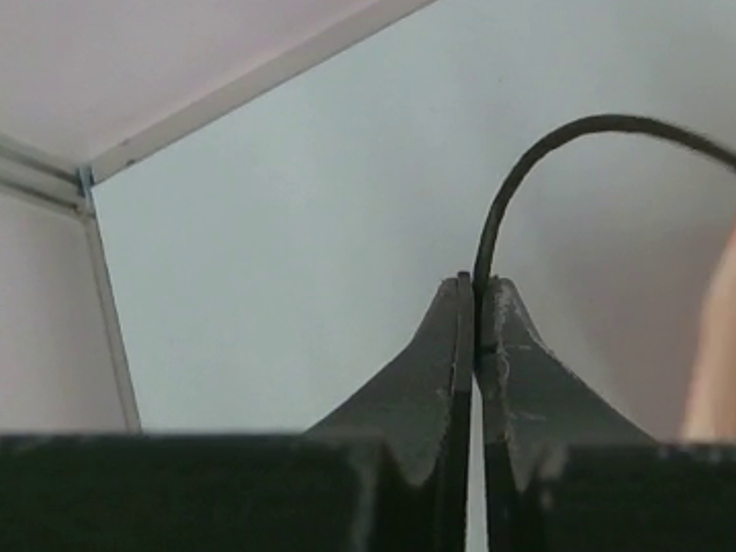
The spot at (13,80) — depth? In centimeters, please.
Approximately 56.3 cm.
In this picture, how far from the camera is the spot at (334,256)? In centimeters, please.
Approximately 54.7 cm.
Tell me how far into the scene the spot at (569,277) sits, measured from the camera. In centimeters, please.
Maybe 47.5 cm.
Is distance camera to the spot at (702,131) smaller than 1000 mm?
Yes.
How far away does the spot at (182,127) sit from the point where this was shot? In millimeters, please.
I'd estimate 628 mm.
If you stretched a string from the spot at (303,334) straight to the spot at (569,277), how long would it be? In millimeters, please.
I'd say 181 mm.
